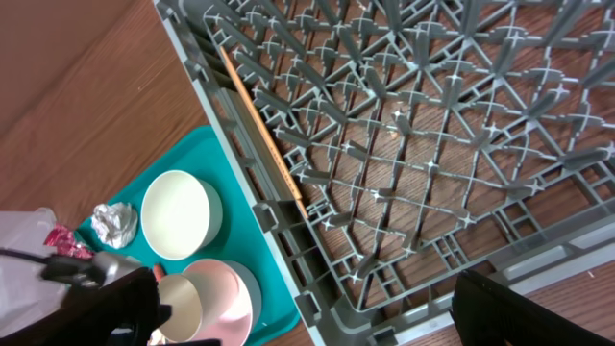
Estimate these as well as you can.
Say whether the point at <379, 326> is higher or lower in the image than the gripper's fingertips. Lower
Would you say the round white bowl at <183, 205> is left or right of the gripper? Left
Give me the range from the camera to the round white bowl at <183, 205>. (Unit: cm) 42.4 cm
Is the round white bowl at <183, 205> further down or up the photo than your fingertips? Up
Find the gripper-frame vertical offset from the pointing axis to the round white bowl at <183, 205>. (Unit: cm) Down by 14.7 cm
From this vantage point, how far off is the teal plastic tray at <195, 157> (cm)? 46.8 cm
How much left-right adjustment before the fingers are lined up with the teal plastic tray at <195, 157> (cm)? Left by 16.6 cm
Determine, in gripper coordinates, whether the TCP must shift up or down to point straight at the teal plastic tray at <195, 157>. Down
